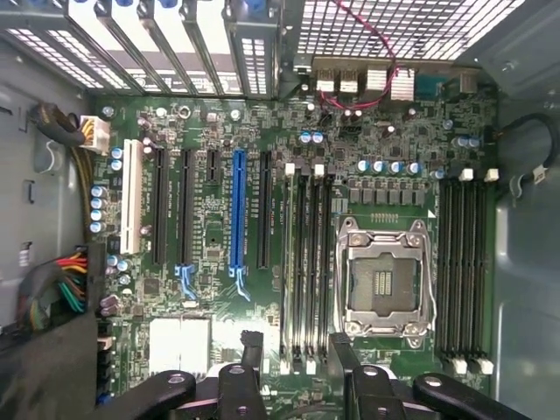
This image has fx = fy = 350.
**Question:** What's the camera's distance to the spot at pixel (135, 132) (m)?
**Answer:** approximately 0.271 meters

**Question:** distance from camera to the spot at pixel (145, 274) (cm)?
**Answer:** approximately 27.1 centimeters

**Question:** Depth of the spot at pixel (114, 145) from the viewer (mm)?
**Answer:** approximately 270 millimeters

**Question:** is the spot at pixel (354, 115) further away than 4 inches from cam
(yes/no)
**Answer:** yes

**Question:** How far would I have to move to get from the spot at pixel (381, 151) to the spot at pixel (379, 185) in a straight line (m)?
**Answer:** approximately 0.028 meters

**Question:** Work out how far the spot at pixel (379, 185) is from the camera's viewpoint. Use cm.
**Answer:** approximately 27.4 centimeters

